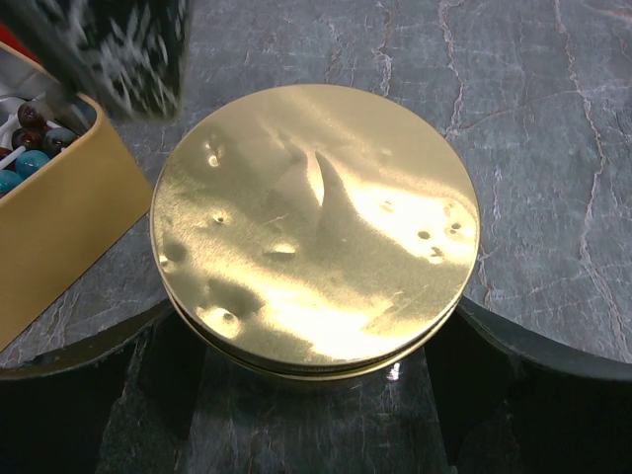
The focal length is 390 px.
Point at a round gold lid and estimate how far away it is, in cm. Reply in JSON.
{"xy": [317, 222], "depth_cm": 9.3}
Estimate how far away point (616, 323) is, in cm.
14.9
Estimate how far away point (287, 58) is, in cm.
22.1
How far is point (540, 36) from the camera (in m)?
0.231
